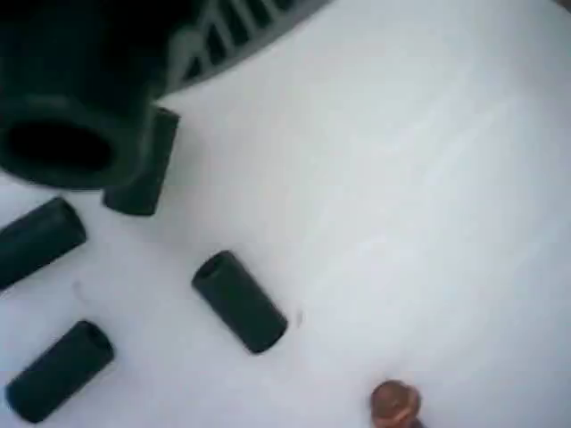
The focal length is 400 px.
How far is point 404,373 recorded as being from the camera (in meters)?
0.276

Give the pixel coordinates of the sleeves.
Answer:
(239, 301)

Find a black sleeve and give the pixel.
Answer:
(67, 138)
